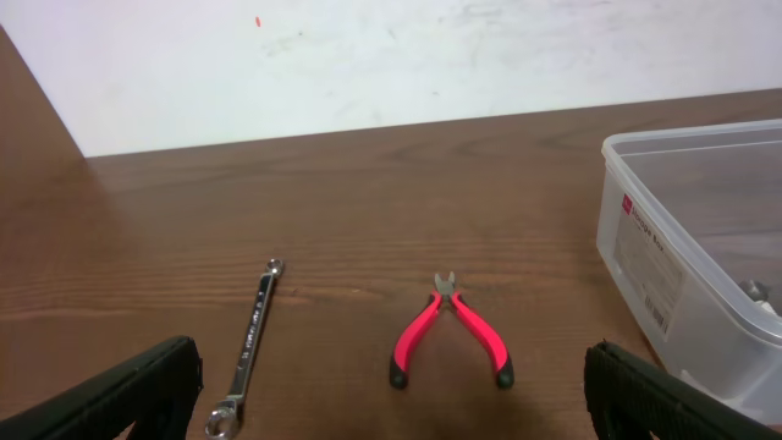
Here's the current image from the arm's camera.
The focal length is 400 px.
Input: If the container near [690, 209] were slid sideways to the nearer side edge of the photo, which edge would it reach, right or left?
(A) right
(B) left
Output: A
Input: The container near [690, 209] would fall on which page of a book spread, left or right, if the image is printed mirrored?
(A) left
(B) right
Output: A
